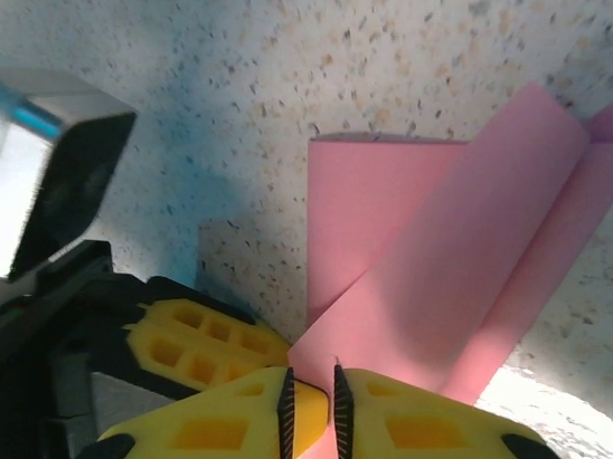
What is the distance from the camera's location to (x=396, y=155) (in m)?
0.113

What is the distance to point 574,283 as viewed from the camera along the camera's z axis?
3.64 inches

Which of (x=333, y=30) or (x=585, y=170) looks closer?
(x=585, y=170)

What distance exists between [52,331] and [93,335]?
0.036 feet

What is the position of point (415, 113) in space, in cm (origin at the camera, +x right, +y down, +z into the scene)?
(2.7, -2.9, 10.9)

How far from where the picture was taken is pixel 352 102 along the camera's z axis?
0.120 meters

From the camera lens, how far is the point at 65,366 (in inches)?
4.39

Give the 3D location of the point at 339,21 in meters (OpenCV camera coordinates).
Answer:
(0.009, -0.057, 0.119)

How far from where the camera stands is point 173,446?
0.216ft

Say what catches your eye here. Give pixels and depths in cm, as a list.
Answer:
- folded paper (452, 246): 10.4 cm

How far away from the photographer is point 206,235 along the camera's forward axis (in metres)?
0.172

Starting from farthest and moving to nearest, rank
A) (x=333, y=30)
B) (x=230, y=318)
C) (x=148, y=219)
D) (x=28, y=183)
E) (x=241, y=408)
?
1. (x=148, y=219)
2. (x=230, y=318)
3. (x=333, y=30)
4. (x=28, y=183)
5. (x=241, y=408)

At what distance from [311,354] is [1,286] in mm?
97

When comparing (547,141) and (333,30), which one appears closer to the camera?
(547,141)

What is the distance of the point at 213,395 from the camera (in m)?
0.076

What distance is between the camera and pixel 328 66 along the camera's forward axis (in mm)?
124

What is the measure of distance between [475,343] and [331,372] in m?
0.046

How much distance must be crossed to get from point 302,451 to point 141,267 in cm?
12.0
